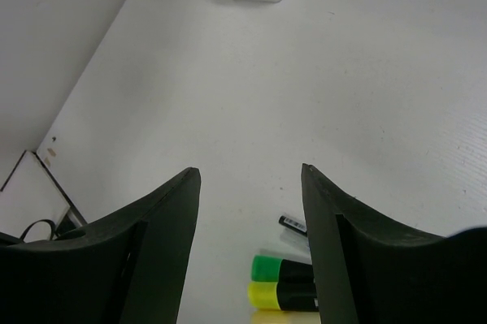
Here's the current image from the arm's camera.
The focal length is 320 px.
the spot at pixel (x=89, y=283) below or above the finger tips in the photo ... Below.
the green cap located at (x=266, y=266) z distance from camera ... 13 inches.
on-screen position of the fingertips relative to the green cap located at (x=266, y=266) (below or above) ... Above.
